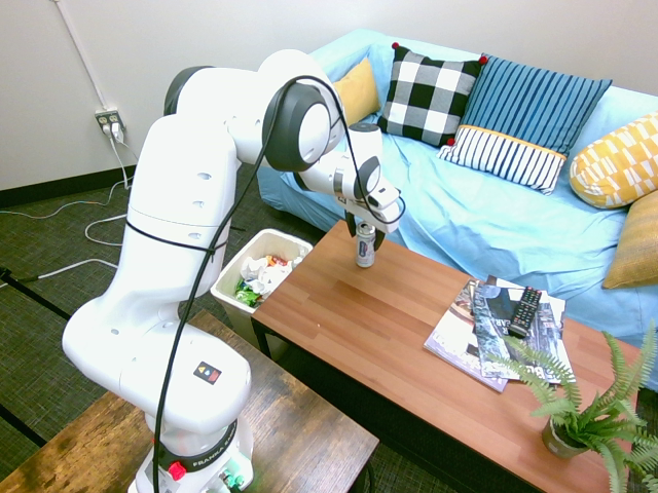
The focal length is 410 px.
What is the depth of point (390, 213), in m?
0.96
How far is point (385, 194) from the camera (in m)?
0.95
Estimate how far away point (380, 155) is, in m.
0.92
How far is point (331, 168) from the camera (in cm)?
85.1
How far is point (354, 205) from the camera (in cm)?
104.7
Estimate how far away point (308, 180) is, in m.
0.88
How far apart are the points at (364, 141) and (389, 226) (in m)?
0.22
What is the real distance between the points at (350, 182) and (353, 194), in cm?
3.0
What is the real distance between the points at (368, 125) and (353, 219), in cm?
29.1
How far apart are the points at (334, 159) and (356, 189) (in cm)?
7.8
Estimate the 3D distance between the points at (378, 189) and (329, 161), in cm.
15.9
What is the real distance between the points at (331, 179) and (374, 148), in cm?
12.1
